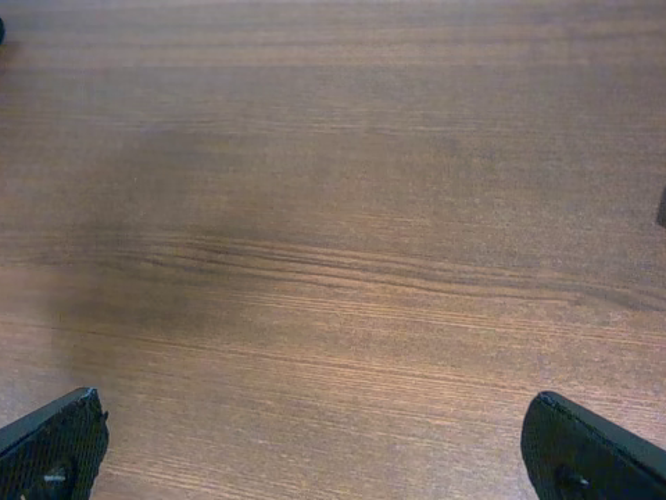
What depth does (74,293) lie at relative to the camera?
0.408 meters

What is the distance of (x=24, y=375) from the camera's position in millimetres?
374

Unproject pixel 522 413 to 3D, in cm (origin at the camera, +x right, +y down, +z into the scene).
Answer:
(13.8, 11.9, 33.3)

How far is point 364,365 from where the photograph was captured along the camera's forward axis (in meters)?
0.358

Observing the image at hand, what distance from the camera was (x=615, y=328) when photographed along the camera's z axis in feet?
1.168

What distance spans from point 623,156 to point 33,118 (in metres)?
0.644

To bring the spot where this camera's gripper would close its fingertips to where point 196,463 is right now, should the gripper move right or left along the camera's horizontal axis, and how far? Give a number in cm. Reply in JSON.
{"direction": "left", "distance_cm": 9.9}

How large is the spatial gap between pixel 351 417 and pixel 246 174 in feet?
0.838

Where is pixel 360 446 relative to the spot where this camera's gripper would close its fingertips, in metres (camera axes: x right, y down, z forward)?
(0.024, 0.109, 0.235)

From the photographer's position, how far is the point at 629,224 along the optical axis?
397 mm

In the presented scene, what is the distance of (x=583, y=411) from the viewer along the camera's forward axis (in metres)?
0.082

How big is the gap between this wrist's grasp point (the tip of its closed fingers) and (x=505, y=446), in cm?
28.1

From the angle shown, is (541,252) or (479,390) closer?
(479,390)

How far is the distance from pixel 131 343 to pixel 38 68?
42.5cm

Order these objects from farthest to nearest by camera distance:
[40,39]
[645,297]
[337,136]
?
[40,39] > [337,136] > [645,297]

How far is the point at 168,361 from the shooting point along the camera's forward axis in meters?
0.371

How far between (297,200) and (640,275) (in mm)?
299

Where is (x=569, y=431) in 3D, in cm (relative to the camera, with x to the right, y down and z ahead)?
(4.2, 3.2, 8.1)

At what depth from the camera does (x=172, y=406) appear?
1.159 feet

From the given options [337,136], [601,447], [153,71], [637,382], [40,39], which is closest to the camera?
[601,447]

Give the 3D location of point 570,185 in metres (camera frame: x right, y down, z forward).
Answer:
(0.217, -0.059, 0.420)

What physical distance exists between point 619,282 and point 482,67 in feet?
0.879

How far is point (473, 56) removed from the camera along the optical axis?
507mm

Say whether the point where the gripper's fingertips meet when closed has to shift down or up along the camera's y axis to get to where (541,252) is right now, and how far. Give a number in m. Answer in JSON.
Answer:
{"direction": "up", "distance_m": 0.033}

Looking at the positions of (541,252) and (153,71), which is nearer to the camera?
(541,252)

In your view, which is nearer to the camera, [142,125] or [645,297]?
[645,297]

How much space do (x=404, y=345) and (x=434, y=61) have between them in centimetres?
32.7
